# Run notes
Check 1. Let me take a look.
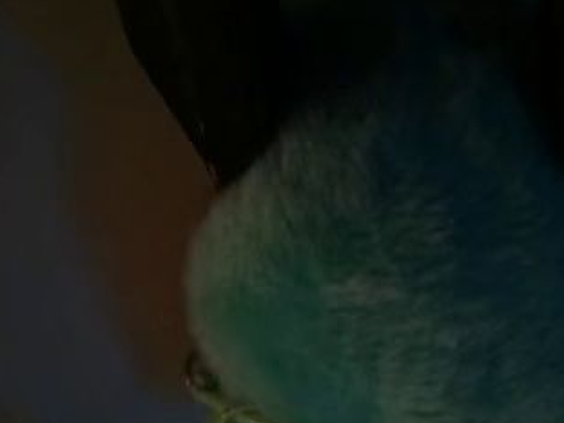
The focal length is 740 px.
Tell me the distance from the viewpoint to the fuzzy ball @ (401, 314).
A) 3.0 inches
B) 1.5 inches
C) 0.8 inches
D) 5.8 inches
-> A)
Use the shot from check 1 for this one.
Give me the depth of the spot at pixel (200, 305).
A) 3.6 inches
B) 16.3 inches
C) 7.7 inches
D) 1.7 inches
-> A)
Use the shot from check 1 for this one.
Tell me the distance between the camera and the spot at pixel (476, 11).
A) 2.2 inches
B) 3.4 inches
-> B)
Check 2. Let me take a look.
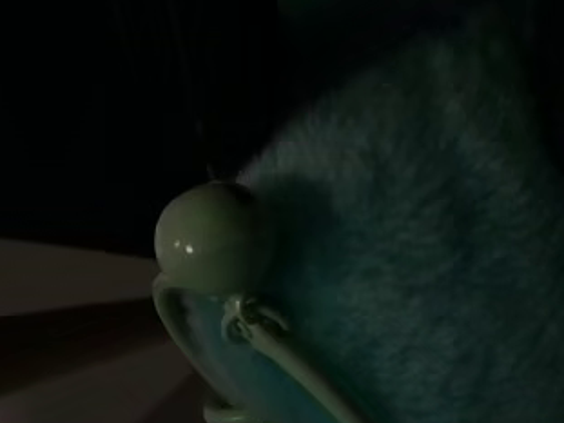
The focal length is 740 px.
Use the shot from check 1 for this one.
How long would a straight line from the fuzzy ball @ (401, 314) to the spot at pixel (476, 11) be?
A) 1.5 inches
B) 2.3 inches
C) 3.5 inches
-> A)
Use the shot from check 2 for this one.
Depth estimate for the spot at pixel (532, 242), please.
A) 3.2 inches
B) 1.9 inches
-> A)
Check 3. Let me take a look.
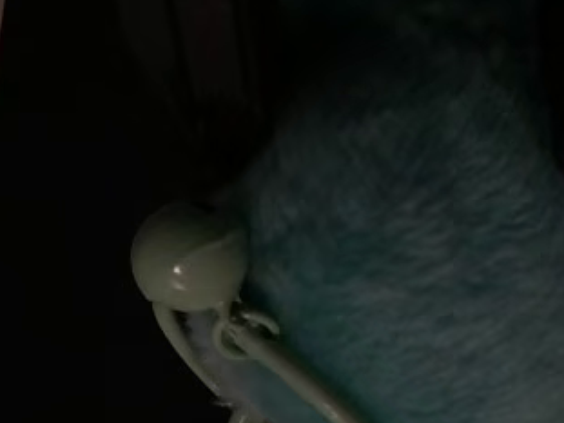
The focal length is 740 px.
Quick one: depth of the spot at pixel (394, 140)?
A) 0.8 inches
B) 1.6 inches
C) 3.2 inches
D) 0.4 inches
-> C)
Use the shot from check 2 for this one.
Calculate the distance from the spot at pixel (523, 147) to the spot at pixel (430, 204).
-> 0.5 inches
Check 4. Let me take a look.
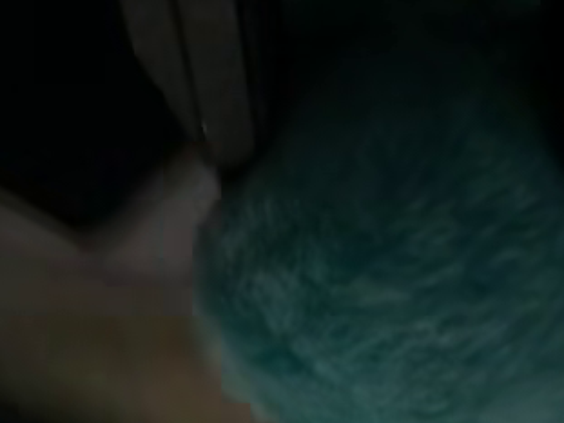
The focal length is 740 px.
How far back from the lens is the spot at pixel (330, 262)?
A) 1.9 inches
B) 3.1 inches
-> B)
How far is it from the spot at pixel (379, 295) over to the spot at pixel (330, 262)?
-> 0.3 inches
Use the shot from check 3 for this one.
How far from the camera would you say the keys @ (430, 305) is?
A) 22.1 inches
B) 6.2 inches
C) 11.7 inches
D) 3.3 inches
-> D)
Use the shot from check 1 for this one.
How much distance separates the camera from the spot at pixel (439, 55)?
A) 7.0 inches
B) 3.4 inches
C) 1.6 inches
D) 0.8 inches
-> B)
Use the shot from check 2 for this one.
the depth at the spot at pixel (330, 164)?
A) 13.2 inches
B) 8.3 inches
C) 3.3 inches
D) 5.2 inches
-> C)
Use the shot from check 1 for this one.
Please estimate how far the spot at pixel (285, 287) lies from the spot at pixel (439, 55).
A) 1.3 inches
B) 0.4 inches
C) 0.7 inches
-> A)
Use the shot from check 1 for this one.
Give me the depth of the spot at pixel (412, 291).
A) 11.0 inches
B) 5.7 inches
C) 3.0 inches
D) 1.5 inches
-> C)
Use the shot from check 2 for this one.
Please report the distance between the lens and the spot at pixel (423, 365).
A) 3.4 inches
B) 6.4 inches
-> A)
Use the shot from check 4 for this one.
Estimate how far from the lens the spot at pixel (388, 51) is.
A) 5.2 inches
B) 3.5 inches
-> B)
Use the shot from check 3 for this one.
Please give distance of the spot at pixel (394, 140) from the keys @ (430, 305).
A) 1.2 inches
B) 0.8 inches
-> B)
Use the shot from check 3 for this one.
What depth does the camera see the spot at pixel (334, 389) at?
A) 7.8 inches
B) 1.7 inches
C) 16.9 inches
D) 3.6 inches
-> D)
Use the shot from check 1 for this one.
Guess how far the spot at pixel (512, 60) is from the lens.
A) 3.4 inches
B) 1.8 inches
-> A)
